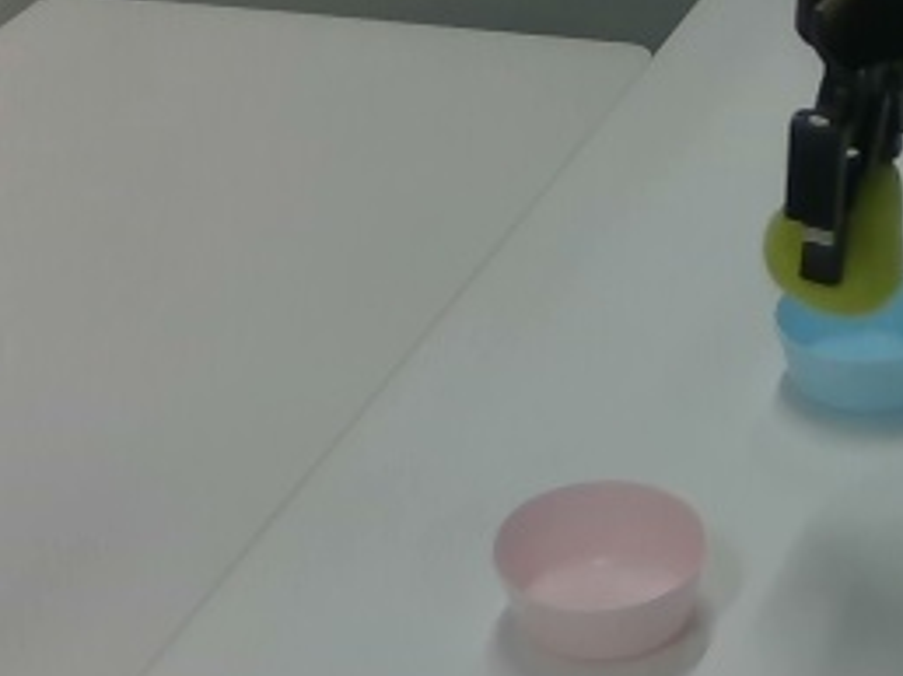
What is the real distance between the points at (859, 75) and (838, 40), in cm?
2.0
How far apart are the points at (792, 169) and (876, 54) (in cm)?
6.7
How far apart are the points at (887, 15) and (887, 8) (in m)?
0.004
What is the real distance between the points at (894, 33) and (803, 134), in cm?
6.4
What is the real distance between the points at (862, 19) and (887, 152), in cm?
12.4
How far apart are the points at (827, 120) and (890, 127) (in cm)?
9.3
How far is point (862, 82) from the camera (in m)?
1.032
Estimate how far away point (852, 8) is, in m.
1.010
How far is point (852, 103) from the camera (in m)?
1.033
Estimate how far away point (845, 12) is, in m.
1.012
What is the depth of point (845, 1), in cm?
101.0
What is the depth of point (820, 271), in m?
1.087
